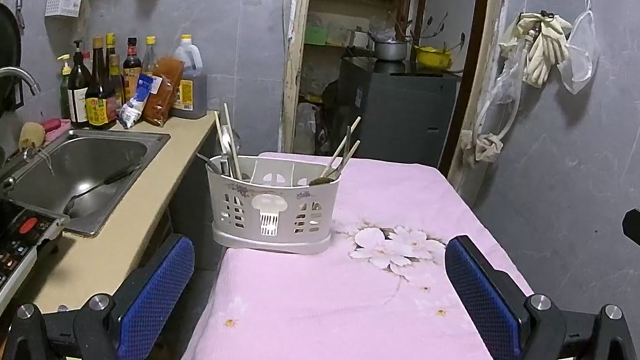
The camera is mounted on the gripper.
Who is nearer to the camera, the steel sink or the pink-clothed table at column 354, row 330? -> pink-clothed table
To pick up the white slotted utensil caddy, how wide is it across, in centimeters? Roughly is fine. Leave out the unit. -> 18
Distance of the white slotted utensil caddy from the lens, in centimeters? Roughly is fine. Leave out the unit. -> 40
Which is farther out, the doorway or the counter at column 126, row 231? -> doorway
